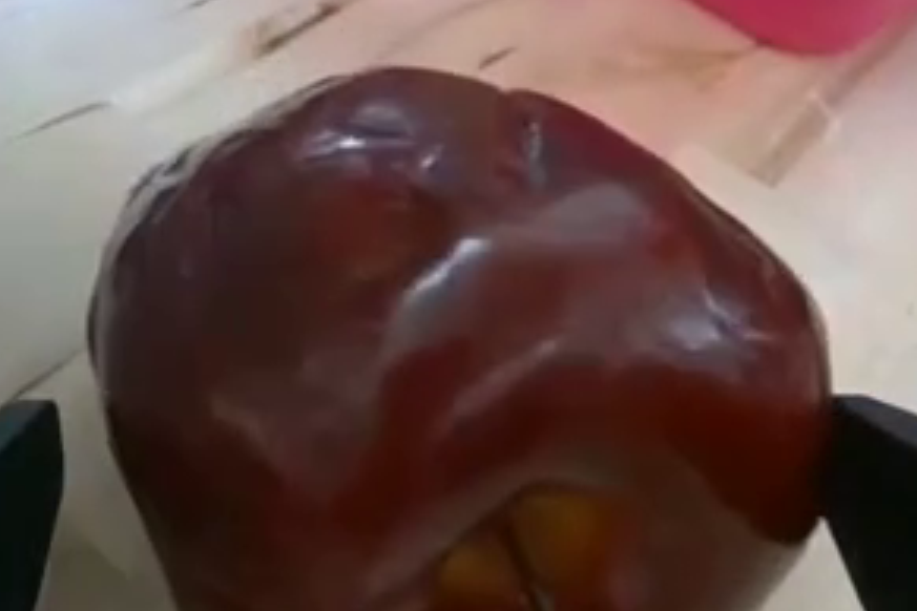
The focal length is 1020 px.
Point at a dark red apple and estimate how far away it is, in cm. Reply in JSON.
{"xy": [467, 426], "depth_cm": 8.2}
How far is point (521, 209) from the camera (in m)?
0.09
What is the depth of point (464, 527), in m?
0.09
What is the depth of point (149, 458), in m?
0.09
